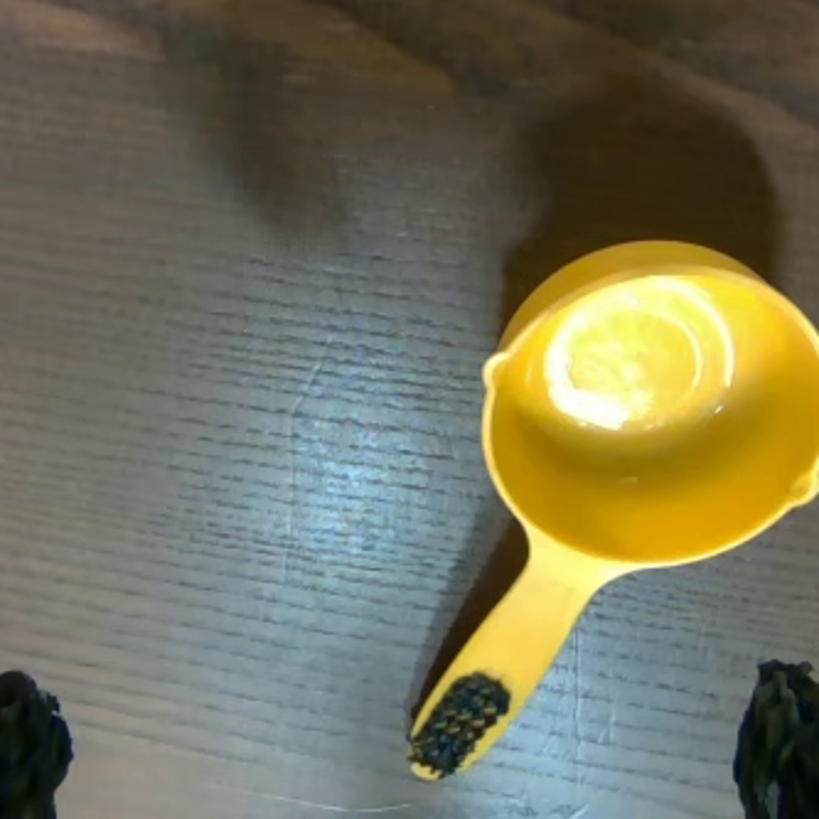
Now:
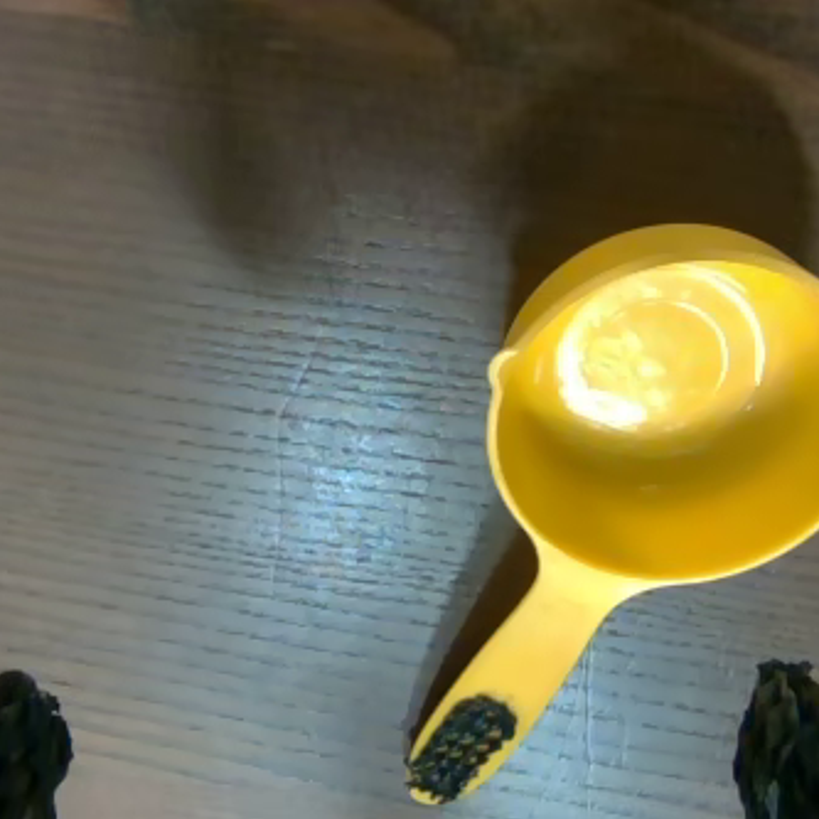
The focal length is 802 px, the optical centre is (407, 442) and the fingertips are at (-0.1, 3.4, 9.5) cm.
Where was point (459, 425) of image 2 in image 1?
[457, 423]
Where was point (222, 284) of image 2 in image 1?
[241, 293]
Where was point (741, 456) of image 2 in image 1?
[713, 451]
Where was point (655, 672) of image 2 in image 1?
[639, 653]
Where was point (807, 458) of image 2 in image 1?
[771, 452]
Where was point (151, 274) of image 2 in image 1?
[175, 284]
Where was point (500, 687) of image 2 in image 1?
[495, 665]
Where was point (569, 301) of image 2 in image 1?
[555, 310]
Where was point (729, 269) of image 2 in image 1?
[699, 282]
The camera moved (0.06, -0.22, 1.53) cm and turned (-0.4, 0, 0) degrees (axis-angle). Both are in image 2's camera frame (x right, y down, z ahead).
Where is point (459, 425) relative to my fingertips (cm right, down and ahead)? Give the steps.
In image 1: (457, 423)
Lens distortion: small
With the camera's turn undone = (457, 423) rotated by (0.4, 0, 0) degrees = (457, 417)
Shift in y = 417 - 425 = -8 px, too small to triangulate
Estimated depth ≈ 17.0 cm
Right of the camera = (x - centre x) × depth / focal length = (459 - 407) × 17.0 / 802 = 1.1 cm
Down from the camera = (y - centre y) × depth / focal length = (425 - 442) × 17.0 / 802 = -0.4 cm
Offset = (right, down, depth) - fingertips = (1.1, -0.4, 17.0) - (-0.1, 3.4, 9.5) = (1.2, -3.8, 7.5) cm
Is that point where the fingertips would close? no
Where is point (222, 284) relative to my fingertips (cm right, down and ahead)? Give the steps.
In image 1: (241, 293)
Lens distortion: small
With the camera's turn undone = (241, 293) rotated by (0.4, 0, 0) degrees = (241, 287)
Shift in x = 241 - 222 = 19 px
Pixels from centre = 241 - 407 = -166 px
Depth = (focal length × move right - pixels from centre × move ahead) / shift = (802 × 0.06 - (-166) × 1.53) / 19 = (48.12 - (-253.98)) / 19 = 302.1 / 19 = 15.9 cm
Right of the camera = (x - centre x) × depth / focal length = (222 - 407) × 15.9 / 802 = -3.7 cm
Down from the camera = (y - centre y) × depth / focal length = (284 - 442) × 15.9 / 802 = -3.1 cm
Offset = (right, down, depth) - fingertips = (-3.7, -3.1, 15.9) - (-0.1, 3.4, 9.5) = (-3.6, -6.5, 6.4) cm
Is that point where the fingertips would close? no
